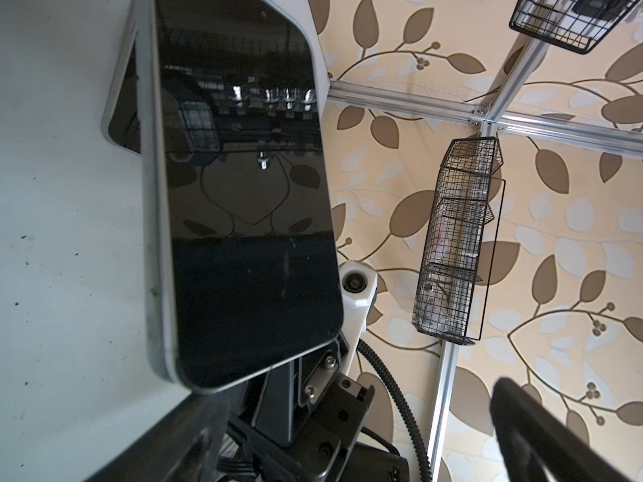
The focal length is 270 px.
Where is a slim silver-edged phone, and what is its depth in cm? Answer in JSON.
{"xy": [244, 301], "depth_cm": 8.6}
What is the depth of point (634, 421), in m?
0.565
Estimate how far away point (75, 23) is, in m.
0.177
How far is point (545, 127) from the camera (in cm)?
65.6
